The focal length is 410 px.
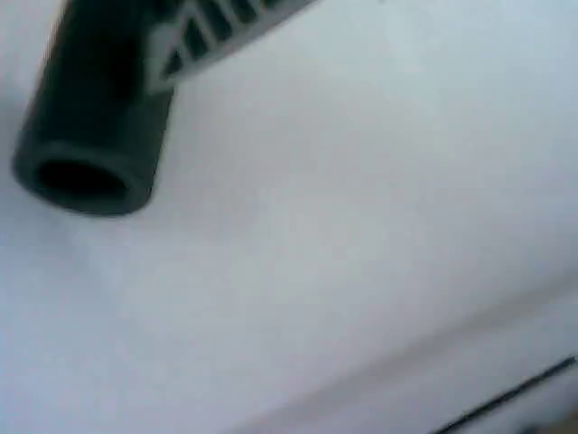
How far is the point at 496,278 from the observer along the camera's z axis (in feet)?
0.528

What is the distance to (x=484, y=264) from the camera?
0.523 ft

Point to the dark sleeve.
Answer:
(88, 136)
